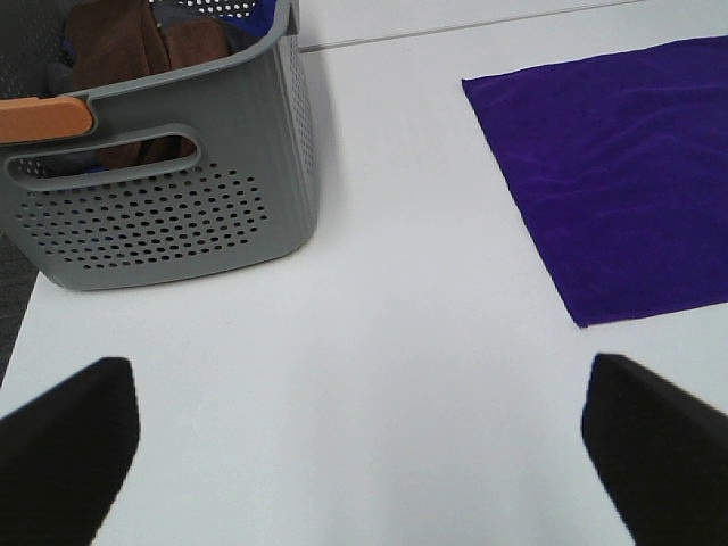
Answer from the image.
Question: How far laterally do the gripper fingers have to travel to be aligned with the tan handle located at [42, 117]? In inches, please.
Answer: left by 6.9

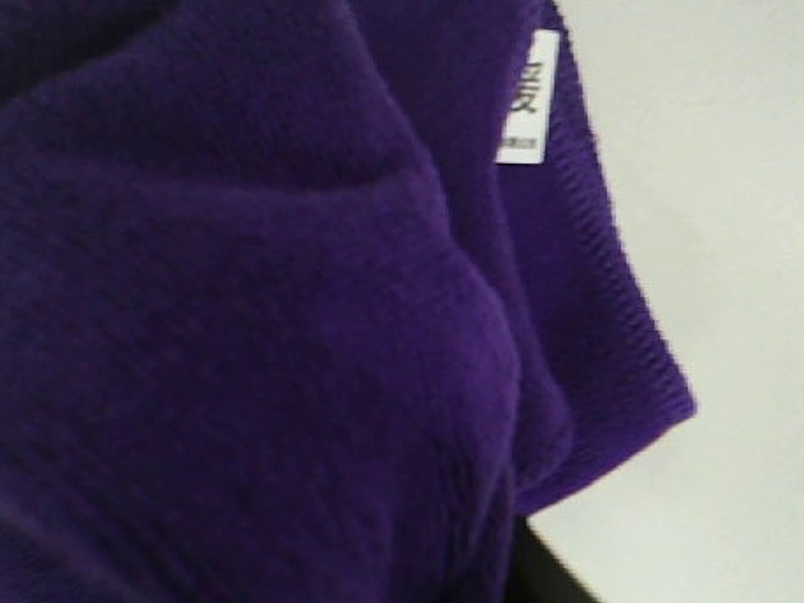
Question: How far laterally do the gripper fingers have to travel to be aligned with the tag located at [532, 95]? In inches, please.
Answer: right by 1.2

